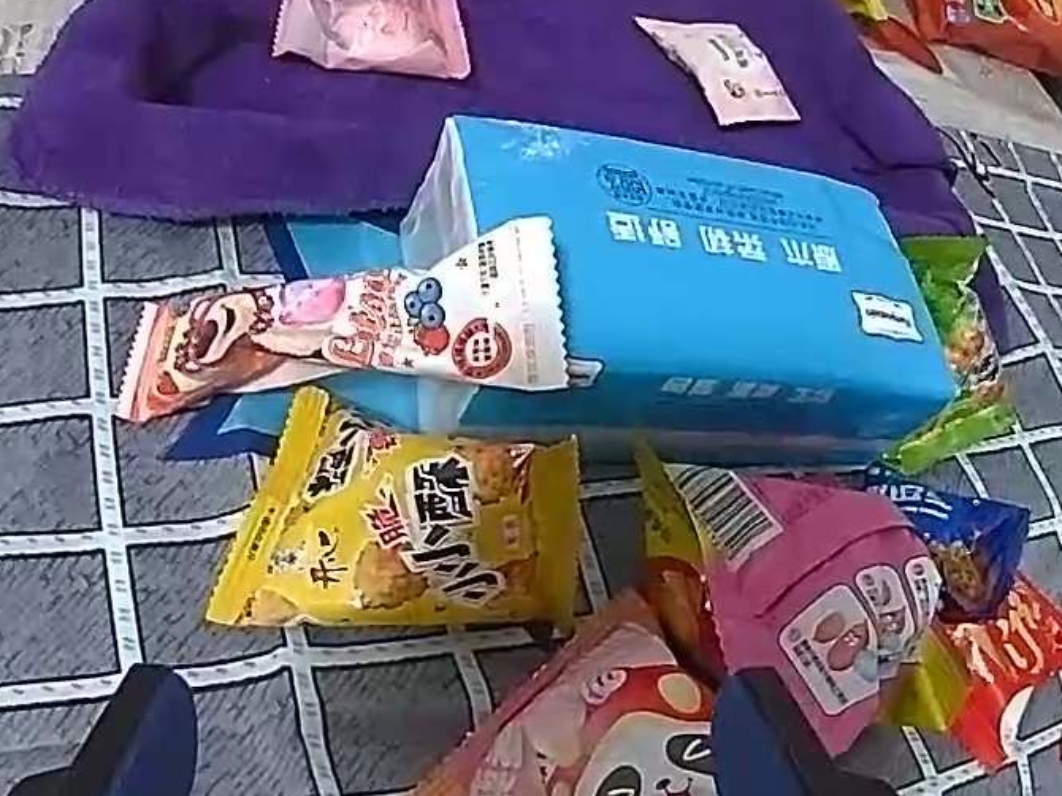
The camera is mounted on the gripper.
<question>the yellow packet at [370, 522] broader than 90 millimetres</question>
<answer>no</answer>
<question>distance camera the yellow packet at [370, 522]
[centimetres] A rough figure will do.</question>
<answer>22 centimetres or so.</answer>
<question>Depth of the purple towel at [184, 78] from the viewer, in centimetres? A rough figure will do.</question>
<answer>It's 32 centimetres away.</answer>
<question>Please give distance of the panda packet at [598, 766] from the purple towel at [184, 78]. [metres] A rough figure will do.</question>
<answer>Looks like 0.26 metres.</answer>
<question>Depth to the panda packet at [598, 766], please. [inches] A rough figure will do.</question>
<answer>Roughly 7 inches.</answer>
